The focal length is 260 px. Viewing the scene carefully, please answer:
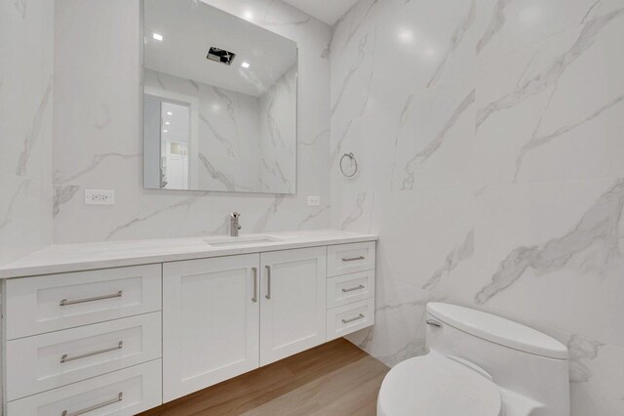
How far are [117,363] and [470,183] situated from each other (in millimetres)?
1776

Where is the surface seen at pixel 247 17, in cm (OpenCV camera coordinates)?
(-47, -139, 192)

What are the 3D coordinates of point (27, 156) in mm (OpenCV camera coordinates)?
(-1202, -216, 1113)

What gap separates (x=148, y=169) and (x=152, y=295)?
2.71 feet

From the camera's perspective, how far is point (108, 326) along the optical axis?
1.03m

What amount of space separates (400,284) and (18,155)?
1992 millimetres

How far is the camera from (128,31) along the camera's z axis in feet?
5.06

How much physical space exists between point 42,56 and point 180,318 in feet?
4.57

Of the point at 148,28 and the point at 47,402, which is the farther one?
the point at 148,28

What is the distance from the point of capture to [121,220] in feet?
4.99

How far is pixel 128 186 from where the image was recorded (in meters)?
1.55

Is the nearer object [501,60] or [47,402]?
[47,402]

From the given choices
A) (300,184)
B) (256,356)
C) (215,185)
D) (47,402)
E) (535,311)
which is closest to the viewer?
(47,402)

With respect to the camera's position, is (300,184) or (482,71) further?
(300,184)

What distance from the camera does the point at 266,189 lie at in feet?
6.59

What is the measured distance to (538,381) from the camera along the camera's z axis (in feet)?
3.18

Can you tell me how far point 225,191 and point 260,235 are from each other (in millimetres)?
396

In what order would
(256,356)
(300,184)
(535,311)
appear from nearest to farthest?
(535,311) → (256,356) → (300,184)

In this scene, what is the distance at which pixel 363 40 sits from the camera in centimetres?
200

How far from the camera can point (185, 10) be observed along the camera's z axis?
1.69 m

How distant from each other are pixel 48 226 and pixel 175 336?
89 centimetres

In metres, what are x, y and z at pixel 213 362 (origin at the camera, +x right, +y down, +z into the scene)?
(-0.48, 0.74, 1.27)

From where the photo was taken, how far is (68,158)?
4.63 feet
